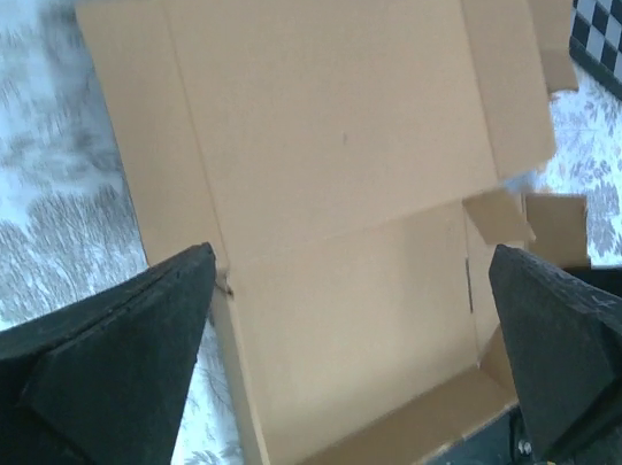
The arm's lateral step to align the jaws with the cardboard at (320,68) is 2.8 centimeters left.
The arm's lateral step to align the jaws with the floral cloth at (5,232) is 21.1 centimeters left.
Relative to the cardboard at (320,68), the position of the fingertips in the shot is lower.
